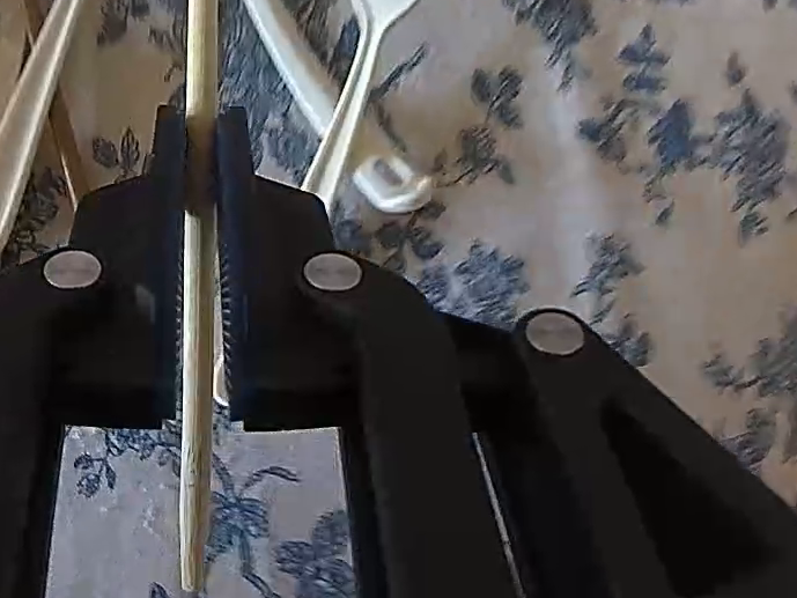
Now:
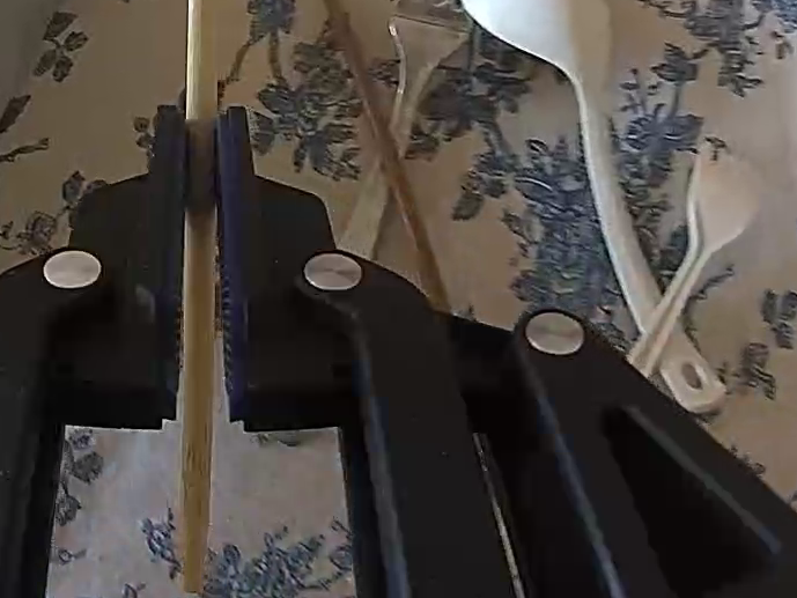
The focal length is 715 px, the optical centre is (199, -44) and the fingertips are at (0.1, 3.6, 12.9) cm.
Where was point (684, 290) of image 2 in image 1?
[363, 80]
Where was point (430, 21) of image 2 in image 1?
out of view
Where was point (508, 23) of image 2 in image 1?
out of view
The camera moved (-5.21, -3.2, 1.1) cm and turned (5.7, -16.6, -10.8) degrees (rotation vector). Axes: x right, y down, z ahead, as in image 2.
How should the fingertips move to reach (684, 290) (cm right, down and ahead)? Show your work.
In image 1: (363, 80)
Lens distortion: too large to triangulate
Estimated depth ≈ 15.0 cm
Right of the camera ≈ 13.7 cm
Down from the camera ≈ 9.4 cm
From the fingertips = (right, down, depth) - fingertips = (13.7, 9.4, 15.0) - (0.1, 3.6, 12.9) = (13.6, 5.8, 2.1) cm
Between the fingers? no
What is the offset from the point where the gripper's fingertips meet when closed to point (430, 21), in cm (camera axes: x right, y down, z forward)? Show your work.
In image 1: out of view, so can't triangulate
Estimated depth ≈ 23.1 cm
Right of the camera ≈ 7.8 cm
Down from the camera ≈ 2.2 cm
From the fingertips = (right, down, depth) - fingertips = (7.8, 2.2, 23.1) - (0.1, 3.6, 12.9) = (7.7, -1.4, 10.2) cm
Between the fingers? no
